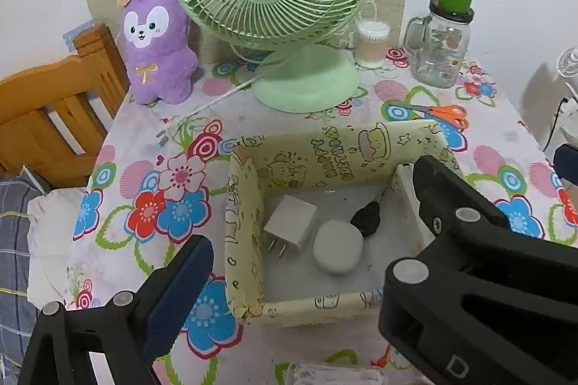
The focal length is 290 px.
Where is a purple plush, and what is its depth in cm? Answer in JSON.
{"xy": [160, 62], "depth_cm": 38.5}
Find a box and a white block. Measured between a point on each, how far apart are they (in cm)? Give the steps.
Box: pixel (337, 156), depth ~ 28.5 cm
White block: pixel (289, 223), depth ~ 27.6 cm
Offset across the image ~ 7.9 cm
Depth offset = 28.5 - 27.6 = 0.9 cm
Straight-line distance = sqrt(offset across the image**2 + depth offset**2) = sqrt(7.9**2 + 0.9**2) = 8.0 cm
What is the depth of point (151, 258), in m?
0.276
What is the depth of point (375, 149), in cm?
28.5
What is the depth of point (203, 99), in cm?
44.8
